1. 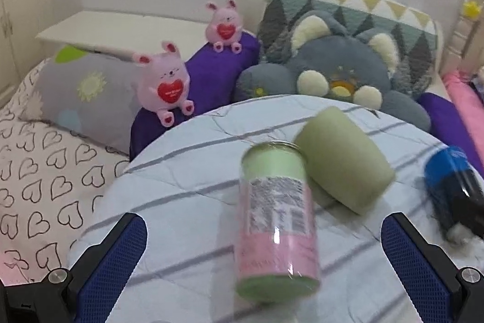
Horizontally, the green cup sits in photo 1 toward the right.
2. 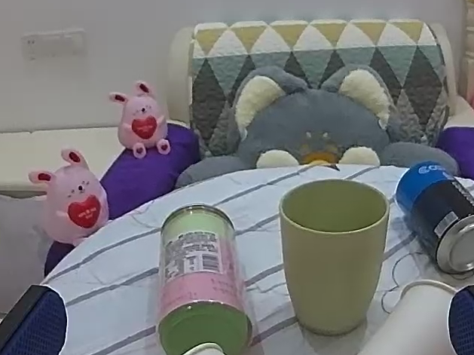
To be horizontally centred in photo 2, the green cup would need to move left.
